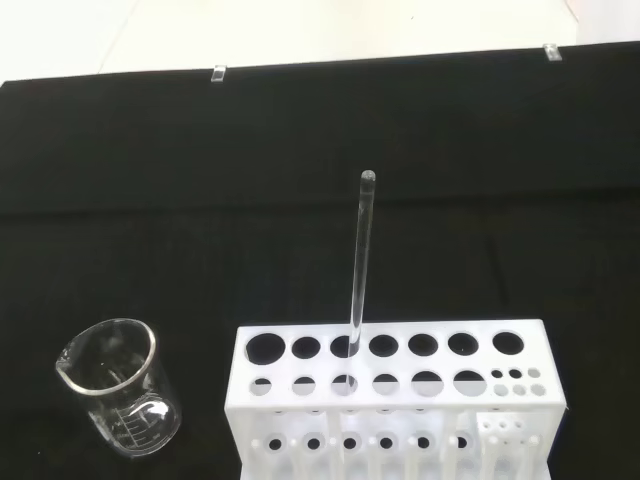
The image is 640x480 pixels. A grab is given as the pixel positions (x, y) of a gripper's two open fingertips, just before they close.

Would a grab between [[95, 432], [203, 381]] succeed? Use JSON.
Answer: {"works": false, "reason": "slips"}

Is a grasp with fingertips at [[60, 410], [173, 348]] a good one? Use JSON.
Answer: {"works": true}

